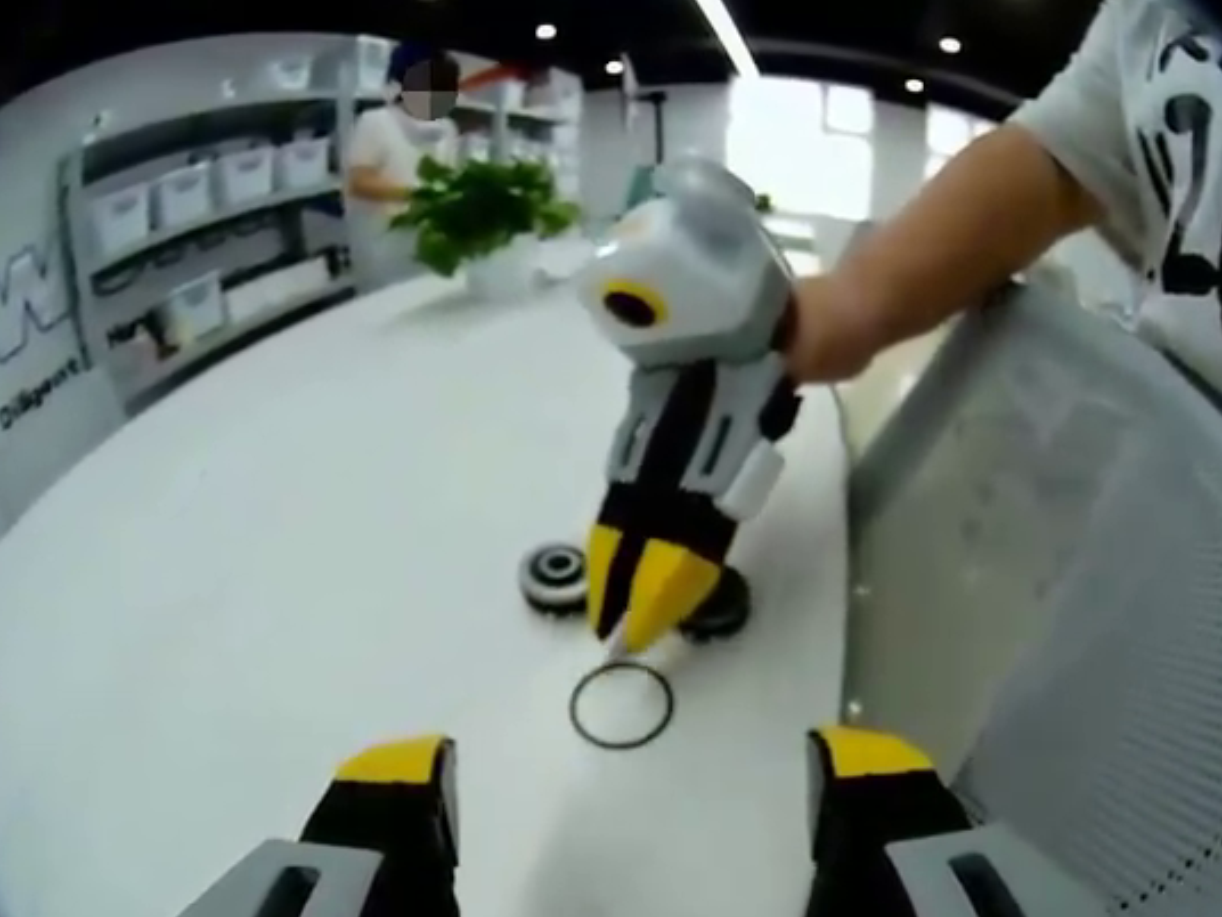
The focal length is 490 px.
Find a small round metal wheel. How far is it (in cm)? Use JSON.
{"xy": [555, 569], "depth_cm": 24.1}
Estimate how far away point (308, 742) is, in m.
0.172
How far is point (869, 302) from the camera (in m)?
0.209
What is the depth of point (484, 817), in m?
0.155
